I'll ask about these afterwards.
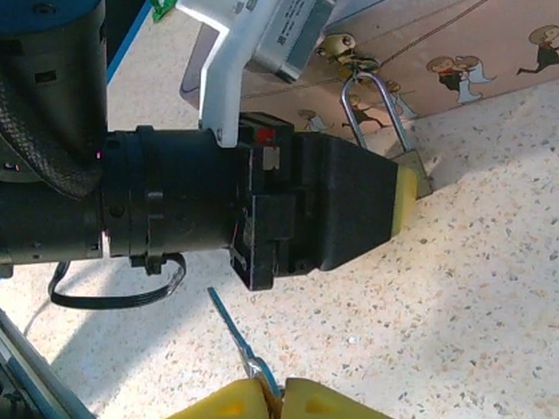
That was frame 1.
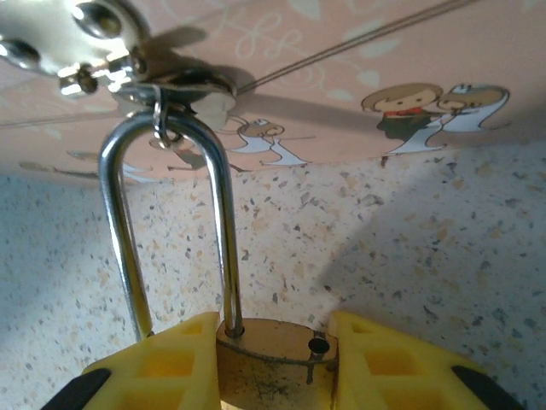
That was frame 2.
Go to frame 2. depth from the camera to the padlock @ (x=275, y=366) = 7 centimeters.
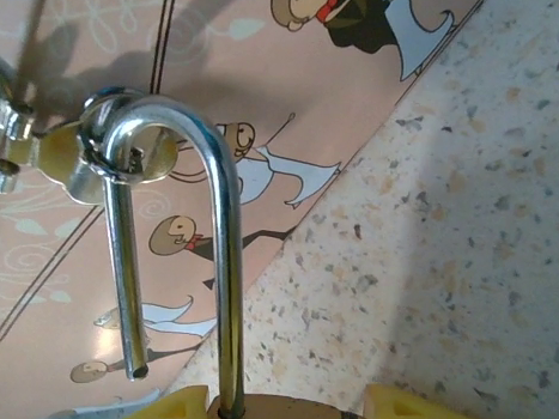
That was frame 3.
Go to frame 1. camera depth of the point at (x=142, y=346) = 39 centimeters.
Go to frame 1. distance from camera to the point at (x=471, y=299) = 24 centimeters.
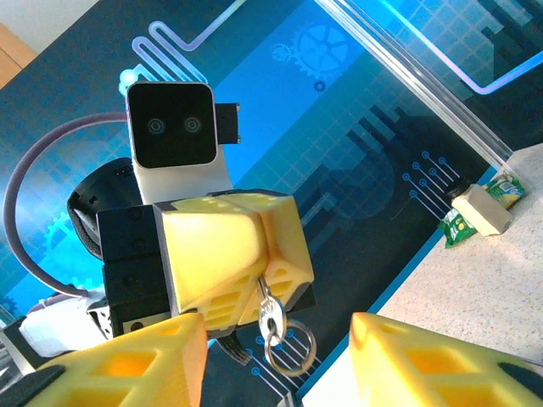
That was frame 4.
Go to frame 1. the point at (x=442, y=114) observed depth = 30 centimeters.
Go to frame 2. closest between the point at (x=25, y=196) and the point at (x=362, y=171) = The point at (x=362, y=171).
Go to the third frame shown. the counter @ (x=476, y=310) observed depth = 8 centimeters.
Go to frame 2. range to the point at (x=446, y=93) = 6 centimeters.
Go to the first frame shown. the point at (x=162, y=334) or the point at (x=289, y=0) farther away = The point at (x=162, y=334).
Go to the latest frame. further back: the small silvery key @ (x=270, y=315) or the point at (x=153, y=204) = The point at (x=153, y=204).
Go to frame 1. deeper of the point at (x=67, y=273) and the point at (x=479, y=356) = The point at (x=67, y=273).
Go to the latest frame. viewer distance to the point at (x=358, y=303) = 76 centimeters.
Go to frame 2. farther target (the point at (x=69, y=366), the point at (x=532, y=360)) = The point at (x=69, y=366).
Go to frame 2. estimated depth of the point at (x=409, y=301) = 9 centimeters.
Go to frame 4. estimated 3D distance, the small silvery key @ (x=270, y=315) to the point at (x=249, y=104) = 73 centimeters.
